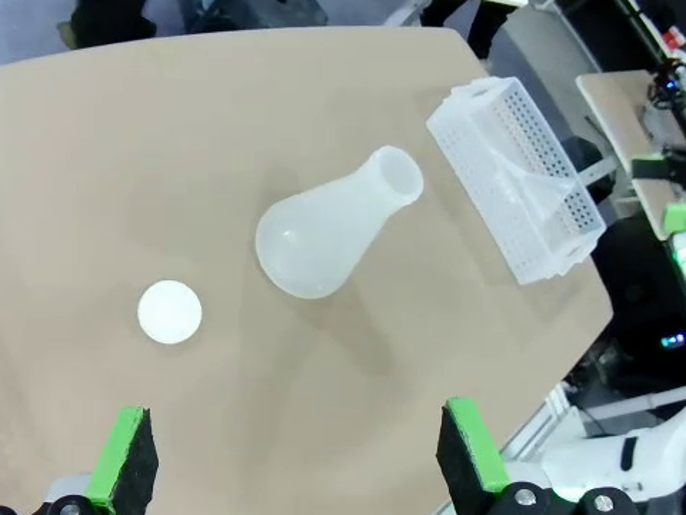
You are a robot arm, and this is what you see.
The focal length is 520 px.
<question>How far off is point [510, 49] from whoever took this picture?
A) 813 mm
B) 3151 mm
C) 413 mm
D) 1601 mm</question>
<answer>B</answer>
<question>What distance separates point [660, 19] from the camera?
A) 6741 mm
B) 3213 mm</question>
<answer>B</answer>
<question>how far away is point [530, 341] from point [619, 239]
A) 512 mm
B) 1331 mm
C) 2146 mm
D) 826 mm</question>
<answer>B</answer>
